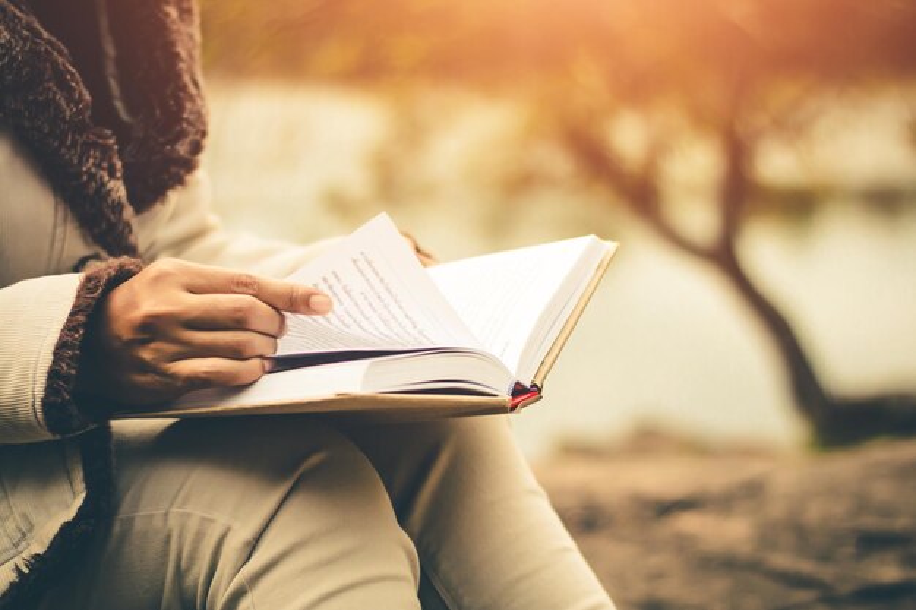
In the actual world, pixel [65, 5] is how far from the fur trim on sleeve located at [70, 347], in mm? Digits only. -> 388
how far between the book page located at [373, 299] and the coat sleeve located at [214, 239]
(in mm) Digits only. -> 361
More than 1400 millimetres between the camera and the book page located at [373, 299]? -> No
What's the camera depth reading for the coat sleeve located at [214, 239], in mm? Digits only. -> 1208
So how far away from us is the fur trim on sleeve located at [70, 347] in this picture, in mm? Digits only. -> 808
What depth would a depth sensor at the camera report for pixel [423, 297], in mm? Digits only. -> 888
